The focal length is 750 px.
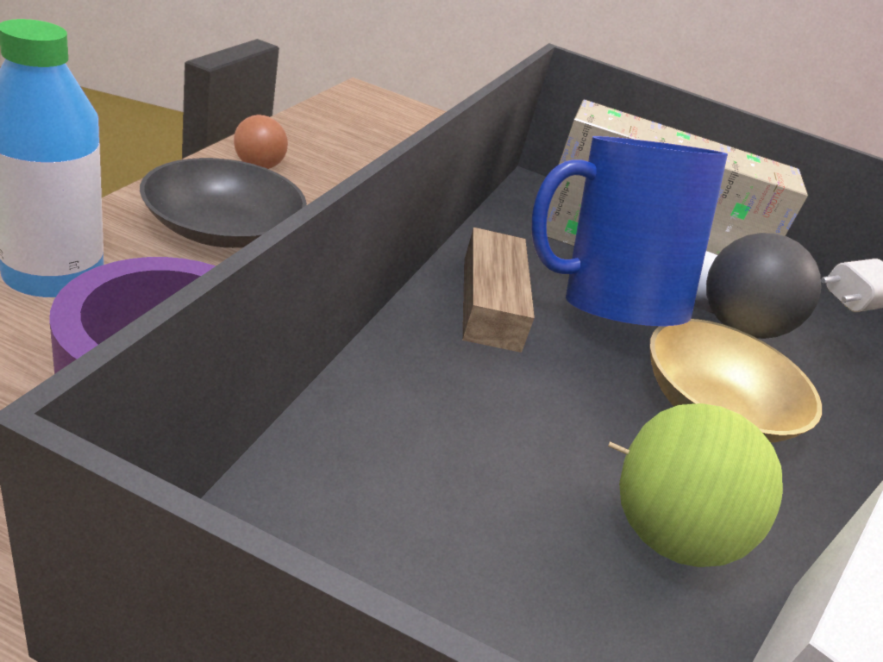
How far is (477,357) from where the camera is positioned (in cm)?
47.4

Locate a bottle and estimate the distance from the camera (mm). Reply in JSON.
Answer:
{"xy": [46, 164], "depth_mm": 385}

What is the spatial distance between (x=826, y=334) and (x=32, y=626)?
1.902 feet

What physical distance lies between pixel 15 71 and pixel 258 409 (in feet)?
0.672

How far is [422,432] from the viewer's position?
0.408 m

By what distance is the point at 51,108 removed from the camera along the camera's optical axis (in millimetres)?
376

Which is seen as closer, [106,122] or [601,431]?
[601,431]

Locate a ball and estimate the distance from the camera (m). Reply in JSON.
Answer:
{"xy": [763, 285], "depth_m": 0.487}

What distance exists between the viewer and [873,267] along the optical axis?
510 mm

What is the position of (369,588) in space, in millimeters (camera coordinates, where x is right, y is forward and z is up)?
(-18, 188, -65)

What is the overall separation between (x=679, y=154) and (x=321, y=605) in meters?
0.360

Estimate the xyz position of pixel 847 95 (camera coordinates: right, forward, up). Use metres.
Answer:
(1.399, 2.587, 0.813)

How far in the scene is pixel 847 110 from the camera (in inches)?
103.03

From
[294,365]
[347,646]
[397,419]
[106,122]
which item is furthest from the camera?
[106,122]

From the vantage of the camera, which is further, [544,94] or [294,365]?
[544,94]

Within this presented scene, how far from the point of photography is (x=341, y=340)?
17.37 inches

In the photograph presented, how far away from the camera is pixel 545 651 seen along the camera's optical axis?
31.9 cm

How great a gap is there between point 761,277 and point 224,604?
40.4cm

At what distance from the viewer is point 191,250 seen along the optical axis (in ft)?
1.647
